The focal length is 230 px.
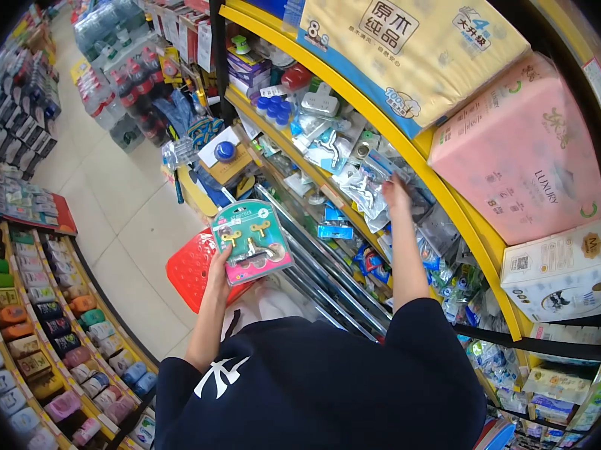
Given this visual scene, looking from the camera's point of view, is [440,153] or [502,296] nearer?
[440,153]

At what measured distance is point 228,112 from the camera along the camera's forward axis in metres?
0.841

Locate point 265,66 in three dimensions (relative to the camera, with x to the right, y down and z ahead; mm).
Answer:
(-104, -479, 565)

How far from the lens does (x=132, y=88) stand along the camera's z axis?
784mm

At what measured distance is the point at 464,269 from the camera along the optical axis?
0.598 meters

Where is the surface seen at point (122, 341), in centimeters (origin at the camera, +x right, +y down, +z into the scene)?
(-102.8, 66.3, 89.8)

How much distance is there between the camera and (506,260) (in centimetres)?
32.9

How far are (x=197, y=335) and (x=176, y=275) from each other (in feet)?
1.771

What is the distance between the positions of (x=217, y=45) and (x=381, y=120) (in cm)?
50.5

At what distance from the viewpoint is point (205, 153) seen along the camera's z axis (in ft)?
2.759

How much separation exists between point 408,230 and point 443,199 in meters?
0.113

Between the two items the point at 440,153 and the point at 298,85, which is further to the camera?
the point at 298,85

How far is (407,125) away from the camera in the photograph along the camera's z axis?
31.9 cm

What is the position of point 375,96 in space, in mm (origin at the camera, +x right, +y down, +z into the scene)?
(122, -211, 318)

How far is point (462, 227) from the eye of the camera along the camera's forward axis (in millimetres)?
354

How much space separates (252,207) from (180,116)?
84.2 centimetres

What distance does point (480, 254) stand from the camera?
1.158 ft

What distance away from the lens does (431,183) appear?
35.2cm

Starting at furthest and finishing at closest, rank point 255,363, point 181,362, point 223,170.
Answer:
point 223,170 > point 181,362 > point 255,363

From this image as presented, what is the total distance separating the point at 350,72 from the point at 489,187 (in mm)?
294

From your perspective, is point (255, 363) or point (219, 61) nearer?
point (255, 363)

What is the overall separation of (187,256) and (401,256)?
766mm

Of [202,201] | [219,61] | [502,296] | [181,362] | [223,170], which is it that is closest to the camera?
[181,362]
